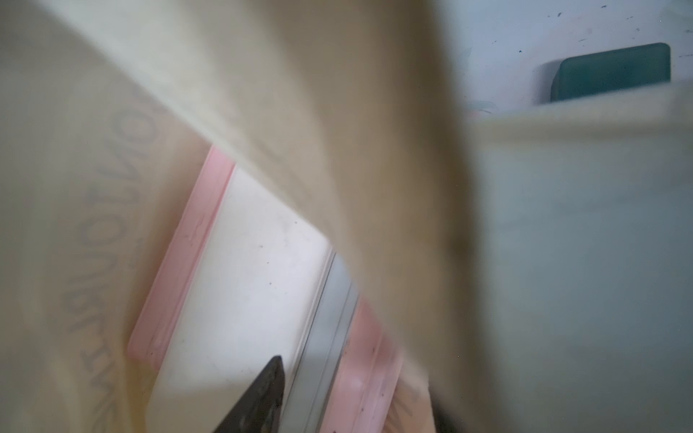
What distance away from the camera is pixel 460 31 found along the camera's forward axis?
295 millimetres

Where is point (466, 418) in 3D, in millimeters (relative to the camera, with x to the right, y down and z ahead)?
(31, 48, 63)

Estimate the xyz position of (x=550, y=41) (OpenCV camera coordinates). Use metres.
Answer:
(0.205, -0.173, 0.247)

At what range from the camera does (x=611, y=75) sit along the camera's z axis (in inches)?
7.67

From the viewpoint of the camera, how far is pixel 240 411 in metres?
0.066

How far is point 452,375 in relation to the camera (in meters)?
0.181

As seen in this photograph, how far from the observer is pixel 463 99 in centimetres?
27.2

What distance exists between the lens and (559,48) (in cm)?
24.1

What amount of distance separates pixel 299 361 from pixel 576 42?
36.4cm

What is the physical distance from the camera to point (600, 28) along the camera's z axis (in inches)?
9.04

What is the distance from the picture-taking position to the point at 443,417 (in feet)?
0.257

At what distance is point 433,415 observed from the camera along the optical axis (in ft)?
0.287

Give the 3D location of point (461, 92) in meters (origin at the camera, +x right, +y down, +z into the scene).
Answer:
(0.128, -0.137, 0.275)
